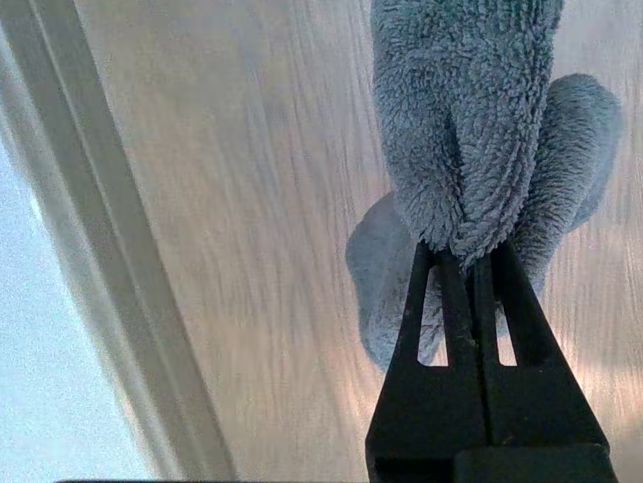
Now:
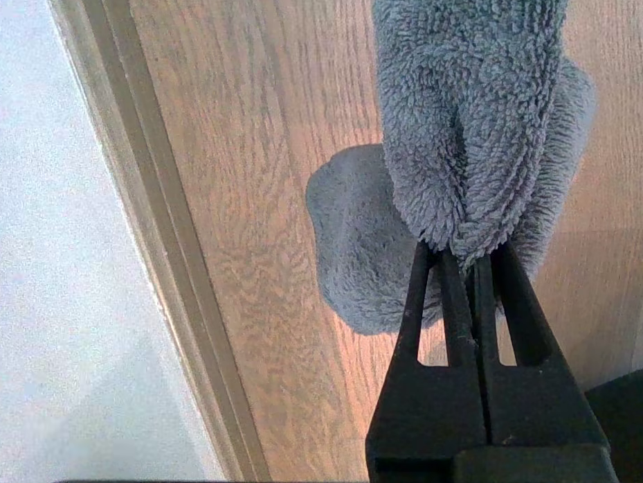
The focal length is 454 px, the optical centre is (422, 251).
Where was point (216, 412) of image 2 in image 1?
out of view
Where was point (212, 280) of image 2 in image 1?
[231, 470]
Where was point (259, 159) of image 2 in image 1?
[282, 363]
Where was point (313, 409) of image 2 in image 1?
out of view
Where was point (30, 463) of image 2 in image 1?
out of view
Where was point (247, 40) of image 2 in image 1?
[269, 251]
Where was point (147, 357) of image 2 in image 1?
out of view
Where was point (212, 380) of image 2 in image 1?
out of view
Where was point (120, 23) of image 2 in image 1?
[130, 244]
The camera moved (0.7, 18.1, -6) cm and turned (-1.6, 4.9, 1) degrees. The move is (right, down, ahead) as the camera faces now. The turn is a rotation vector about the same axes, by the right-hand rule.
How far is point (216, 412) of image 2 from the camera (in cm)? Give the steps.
Match in image 1: out of view, so can't triangulate
Depth ≈ 51.9 cm
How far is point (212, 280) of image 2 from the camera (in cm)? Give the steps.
Match in image 1: (231, 470)
Lens distortion: small
Corrected for the turn = (231, 470) rotated by (1.6, -4.9, -1) degrees = (190, 467)
Parallax in y = 467 − 280 = 187 px
Pixels from centre = 467 − 251 = 216 px
Depth = (focal length × move down − pixels from centre × move ahead) / parallax = (454 × 18.1 − 216 × (-6)) / 187 = (8217.4 − (-1296)) / 187 = 9513.4 / 187 = 50.9 cm
